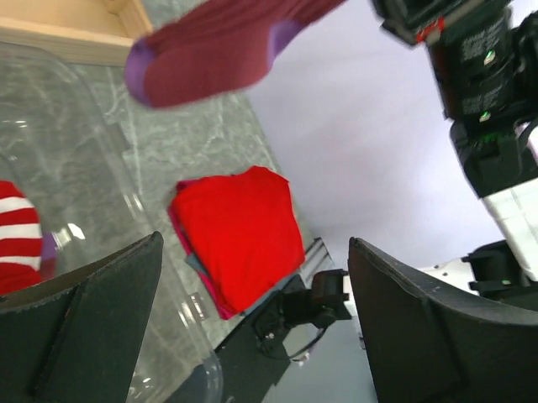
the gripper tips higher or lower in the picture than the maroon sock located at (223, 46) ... lower
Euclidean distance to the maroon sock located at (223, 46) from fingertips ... 7 in
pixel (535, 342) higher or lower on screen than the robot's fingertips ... lower
